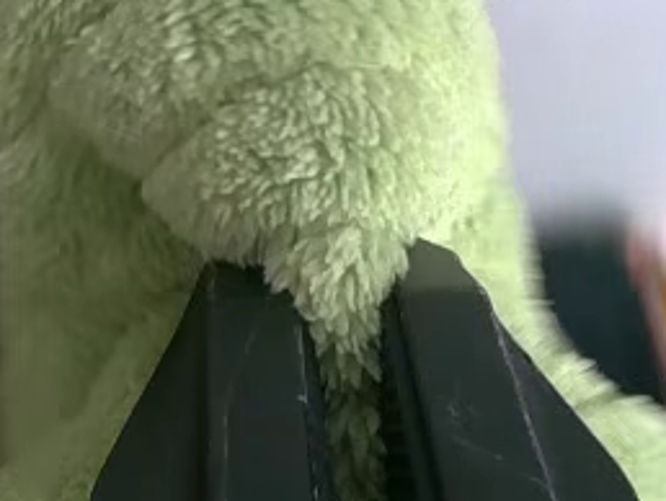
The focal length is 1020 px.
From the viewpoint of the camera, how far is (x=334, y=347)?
0.256 feet

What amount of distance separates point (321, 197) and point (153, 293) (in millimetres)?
20

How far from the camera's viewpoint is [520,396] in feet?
0.24

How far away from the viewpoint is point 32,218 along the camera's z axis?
96 millimetres

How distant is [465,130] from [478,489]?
4.2 cm

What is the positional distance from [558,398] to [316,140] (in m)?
0.03

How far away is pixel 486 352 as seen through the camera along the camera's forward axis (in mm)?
76

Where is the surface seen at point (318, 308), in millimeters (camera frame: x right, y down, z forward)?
(-1, 4, 78)

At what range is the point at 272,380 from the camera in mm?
71

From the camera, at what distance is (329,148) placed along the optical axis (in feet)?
0.27

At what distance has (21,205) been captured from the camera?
0.10m

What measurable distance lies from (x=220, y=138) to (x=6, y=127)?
1.04 inches

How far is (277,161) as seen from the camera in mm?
82

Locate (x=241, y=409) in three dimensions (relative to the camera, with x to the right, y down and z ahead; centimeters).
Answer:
(-0.6, 1.1, 6.9)

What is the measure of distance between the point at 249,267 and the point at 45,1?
1.30 inches

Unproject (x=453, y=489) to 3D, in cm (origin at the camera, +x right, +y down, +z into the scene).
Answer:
(0.7, 1.5, 6.6)

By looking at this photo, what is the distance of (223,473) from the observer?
0.07 m
